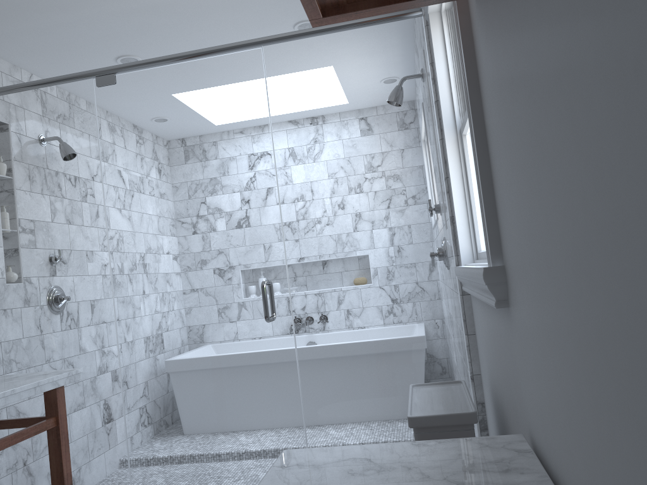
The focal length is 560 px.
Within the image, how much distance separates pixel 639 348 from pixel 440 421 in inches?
44.8

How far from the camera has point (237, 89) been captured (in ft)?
24.9

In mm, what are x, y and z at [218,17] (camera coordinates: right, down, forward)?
(-545, -1167, 2903)

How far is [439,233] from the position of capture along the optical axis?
583cm

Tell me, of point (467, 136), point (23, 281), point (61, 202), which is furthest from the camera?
point (61, 202)

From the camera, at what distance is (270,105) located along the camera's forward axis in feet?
24.4

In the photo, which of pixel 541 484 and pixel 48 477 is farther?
pixel 48 477

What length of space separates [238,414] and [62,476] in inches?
121

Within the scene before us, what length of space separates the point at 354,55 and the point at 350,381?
3.92 m

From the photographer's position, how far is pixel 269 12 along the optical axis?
292 centimetres

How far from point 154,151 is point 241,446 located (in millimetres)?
4077

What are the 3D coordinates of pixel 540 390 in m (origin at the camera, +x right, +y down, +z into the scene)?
(0.40, 0.27, 1.02)

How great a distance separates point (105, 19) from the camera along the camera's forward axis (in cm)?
279

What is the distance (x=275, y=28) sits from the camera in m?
3.10

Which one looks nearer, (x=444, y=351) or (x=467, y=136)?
(x=467, y=136)

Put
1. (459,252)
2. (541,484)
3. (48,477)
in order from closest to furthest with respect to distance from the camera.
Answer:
1. (541,484)
2. (459,252)
3. (48,477)

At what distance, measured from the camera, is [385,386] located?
17.7ft

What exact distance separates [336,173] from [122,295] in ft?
9.76

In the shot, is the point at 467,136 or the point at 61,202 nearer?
the point at 467,136

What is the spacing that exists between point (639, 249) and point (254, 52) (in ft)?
21.7

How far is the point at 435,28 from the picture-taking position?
2234 millimetres

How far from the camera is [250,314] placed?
20.9 feet

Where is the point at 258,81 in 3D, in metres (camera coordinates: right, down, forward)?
(-0.88, -2.18, 7.61)
